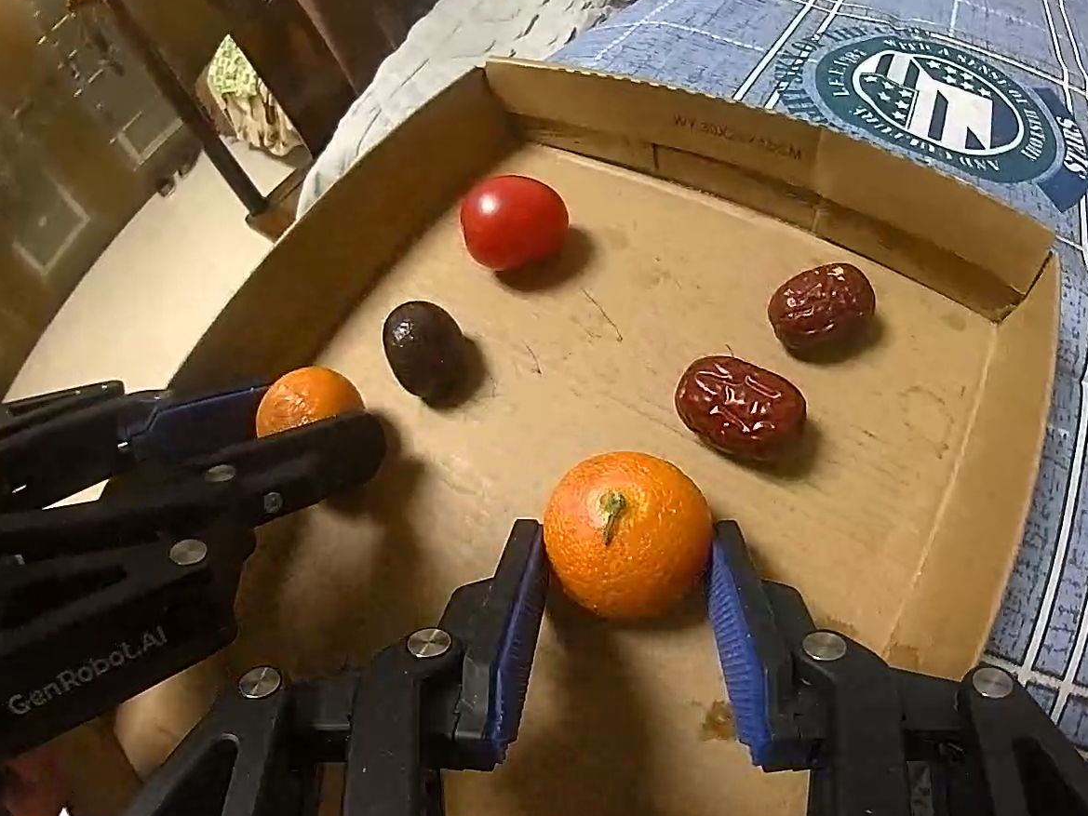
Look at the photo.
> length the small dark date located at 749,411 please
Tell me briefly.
30 mm, roughly.
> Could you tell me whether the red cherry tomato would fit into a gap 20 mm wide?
no
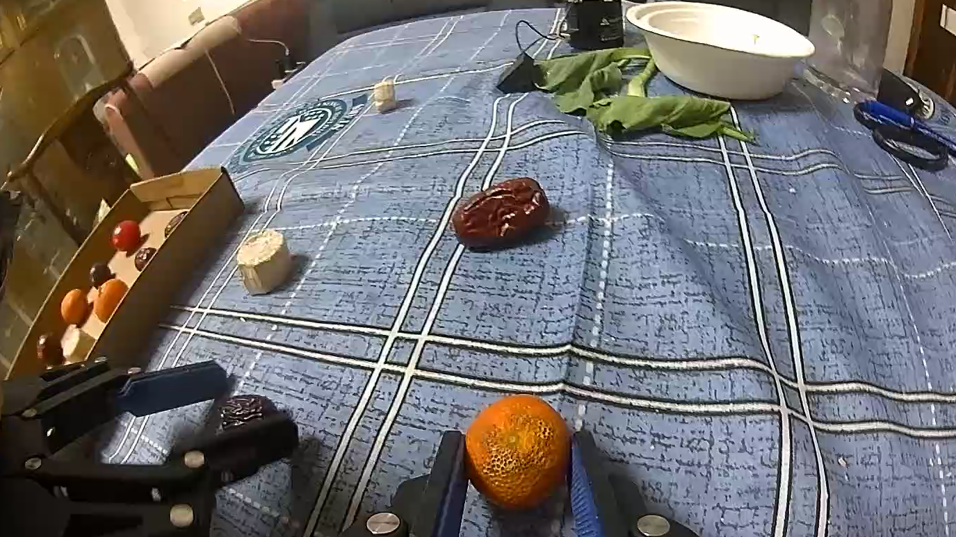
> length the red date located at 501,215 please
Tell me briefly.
42 mm, roughly.
